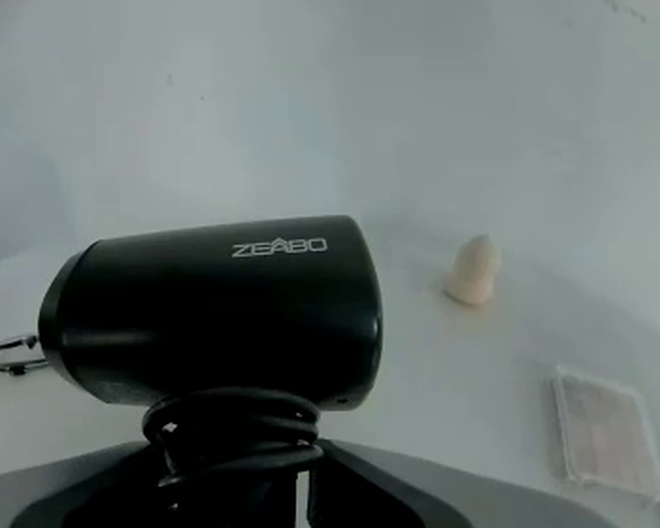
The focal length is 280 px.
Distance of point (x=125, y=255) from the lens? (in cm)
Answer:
8.7 cm.
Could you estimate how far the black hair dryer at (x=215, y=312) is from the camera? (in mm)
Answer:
83 mm.
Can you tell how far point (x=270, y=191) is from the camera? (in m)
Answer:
0.479 m.
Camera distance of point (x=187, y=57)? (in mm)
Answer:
351 mm.
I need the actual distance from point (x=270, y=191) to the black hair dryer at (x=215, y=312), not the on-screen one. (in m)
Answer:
0.424 m.
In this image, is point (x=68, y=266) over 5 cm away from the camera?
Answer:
Yes.
